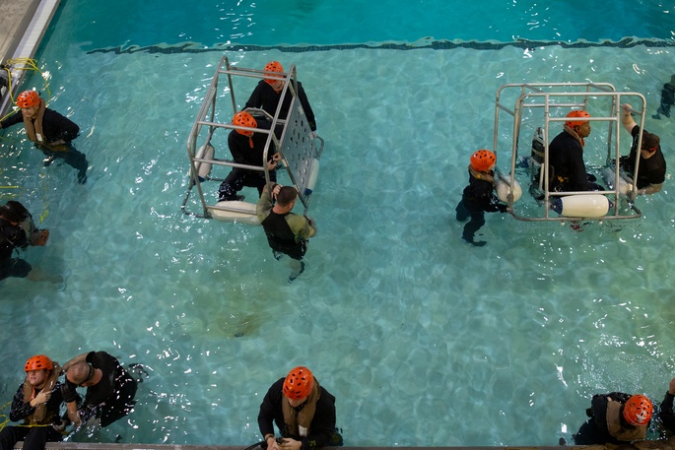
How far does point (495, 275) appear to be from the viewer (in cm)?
744

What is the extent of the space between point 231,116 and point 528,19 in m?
5.48

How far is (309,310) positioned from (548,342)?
2.78 metres

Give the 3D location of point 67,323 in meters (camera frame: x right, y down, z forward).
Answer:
(-3.20, 1.17, 7.43)

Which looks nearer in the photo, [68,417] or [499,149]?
[68,417]

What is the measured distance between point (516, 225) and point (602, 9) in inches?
214

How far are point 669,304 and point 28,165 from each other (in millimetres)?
8757

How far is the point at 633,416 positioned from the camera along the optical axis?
5.25 m

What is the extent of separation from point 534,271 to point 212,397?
4.06m

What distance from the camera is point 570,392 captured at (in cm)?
650

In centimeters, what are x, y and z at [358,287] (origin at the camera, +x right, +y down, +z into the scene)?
(26, 76, 747)

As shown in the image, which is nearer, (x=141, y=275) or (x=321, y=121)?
(x=141, y=275)

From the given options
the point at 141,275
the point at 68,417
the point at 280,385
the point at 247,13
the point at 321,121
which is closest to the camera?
the point at 280,385

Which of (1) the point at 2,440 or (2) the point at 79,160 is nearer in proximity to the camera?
(1) the point at 2,440

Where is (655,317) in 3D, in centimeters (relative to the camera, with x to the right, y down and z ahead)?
(370, 108, 694)

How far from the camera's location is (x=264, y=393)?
6.75 m

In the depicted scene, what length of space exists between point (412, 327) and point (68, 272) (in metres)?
4.36

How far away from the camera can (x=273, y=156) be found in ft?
24.3

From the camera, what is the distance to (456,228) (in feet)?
25.9

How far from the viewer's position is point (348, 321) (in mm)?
7190

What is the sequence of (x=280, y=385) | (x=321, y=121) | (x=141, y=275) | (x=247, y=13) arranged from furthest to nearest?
(x=247, y=13)
(x=321, y=121)
(x=141, y=275)
(x=280, y=385)

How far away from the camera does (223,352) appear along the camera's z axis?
278 inches

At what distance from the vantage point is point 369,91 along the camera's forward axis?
9.58 m
